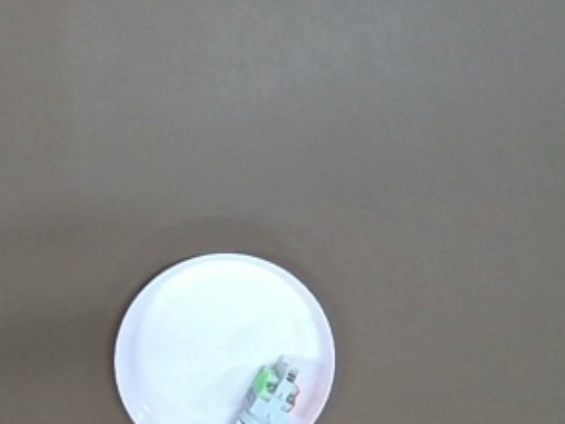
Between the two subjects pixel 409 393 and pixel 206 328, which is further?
pixel 409 393

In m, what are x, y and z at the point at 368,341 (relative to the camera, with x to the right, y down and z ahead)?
(0.071, 0.111, 0.664)

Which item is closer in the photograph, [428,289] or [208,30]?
[208,30]

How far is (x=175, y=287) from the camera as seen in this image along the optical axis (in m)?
0.62

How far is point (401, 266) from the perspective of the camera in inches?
25.99

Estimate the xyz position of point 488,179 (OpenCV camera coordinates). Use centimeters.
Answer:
(17.0, -2.8, 66.2)

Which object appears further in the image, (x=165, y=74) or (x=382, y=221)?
(x=382, y=221)

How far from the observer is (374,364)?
0.67 m

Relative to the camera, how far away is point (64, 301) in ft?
2.03

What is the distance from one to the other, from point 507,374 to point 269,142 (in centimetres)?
29.0

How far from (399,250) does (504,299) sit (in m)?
0.10

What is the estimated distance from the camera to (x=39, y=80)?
0.59 m

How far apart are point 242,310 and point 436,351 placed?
0.564 ft

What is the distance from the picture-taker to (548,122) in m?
0.66

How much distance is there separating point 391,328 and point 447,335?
4.9 cm

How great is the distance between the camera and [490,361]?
68.3 cm

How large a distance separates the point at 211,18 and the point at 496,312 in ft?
1.14

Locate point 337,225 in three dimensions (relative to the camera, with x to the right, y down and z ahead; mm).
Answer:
(44, 11, 648)

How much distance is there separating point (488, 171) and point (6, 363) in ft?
1.44

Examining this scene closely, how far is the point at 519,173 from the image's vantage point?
0.67m

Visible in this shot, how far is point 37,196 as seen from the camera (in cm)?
60.5
